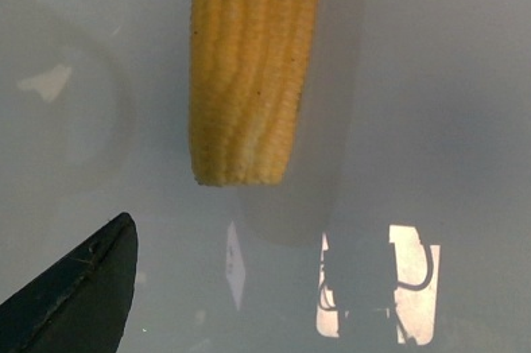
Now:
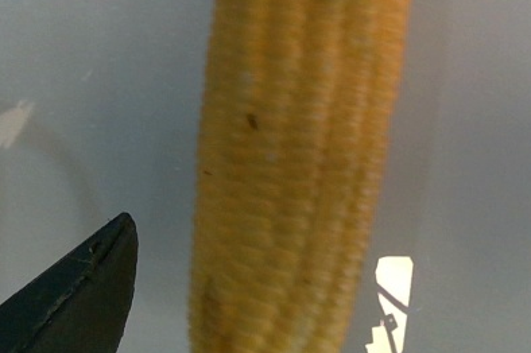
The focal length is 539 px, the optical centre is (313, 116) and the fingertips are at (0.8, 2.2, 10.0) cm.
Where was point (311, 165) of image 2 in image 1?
[258, 19]
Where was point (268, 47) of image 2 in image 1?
out of view
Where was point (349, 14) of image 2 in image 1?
out of view
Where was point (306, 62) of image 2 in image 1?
out of view
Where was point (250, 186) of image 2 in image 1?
[221, 35]
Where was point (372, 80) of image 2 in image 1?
out of view
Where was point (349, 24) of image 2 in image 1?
out of view
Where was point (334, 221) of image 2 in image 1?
[276, 55]
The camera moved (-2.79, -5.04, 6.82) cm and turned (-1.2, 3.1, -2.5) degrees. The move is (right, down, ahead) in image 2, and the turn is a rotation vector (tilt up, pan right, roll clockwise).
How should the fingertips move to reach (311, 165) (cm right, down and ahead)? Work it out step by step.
In image 1: (258, 19)
Lens distortion: small
With the camera's turn undone = (258, 19) rotated by (1.2, -3.1, 2.5) degrees = (233, 4)
Shift in y = 4 − 165 = -161 px
Pixels from centre = 4 − 116 = -112 px
Depth = (focal length × move down − pixels from centre × move ahead) ÷ shift = (539 × (-5.04) − (-112) × 6.82) ÷ (-161) = (-2716.56 − (-763.84)) ÷ (-161) = -1952.72 ÷ (-161) = 12.1 cm
Right of the camera = (x − centre x) × depth ÷ focal length = (311 − 313) × 12.1 ÷ 539 = 0.0 cm
Down from the camera = (y − centre y) × depth ÷ focal length = (165 − 116) × 12.1 ÷ 539 = 1.1 cm
Offset = (right, down, depth) − fingertips = (0.0, 1.1, 12.1) − (0.8, 2.2, 10.0) = (-0.8, -1.1, 2.1) cm
Would the fingertips close on that exact spot? no
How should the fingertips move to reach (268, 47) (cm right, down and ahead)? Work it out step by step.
In image 1: out of view, so can't triangulate
Depth by eye ≈ 12.2 cm
Right of the camera = (x − centre x) × depth ÷ focal length = (268 − 313) × 12.2 ÷ 539 = -1.0 cm
Down from the camera = (y − centre y) × depth ÷ focal length = (47 − 116) × 12.2 ÷ 539 = -1.6 cm
Offset = (right, down, depth) − fingertips = (-1.0, -1.6, 12.2) − (0.8, 2.2, 10.0) = (-1.8, -3.8, 2.2) cm
Would the fingertips close on that exact spot? no
